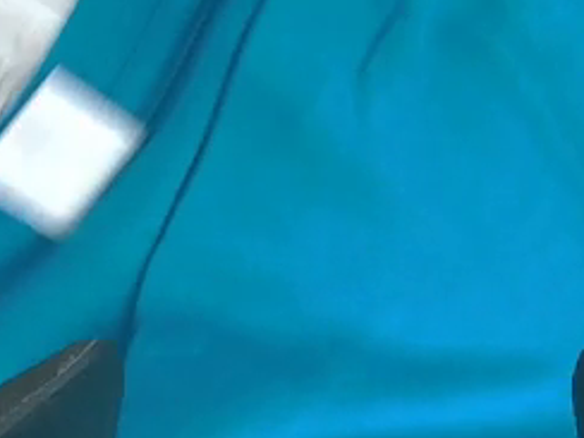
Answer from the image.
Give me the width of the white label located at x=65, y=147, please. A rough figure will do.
The span of the white label located at x=65, y=147 from edge to edge is 3 cm.

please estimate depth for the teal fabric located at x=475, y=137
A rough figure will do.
The teal fabric located at x=475, y=137 is at a depth of 21 cm.

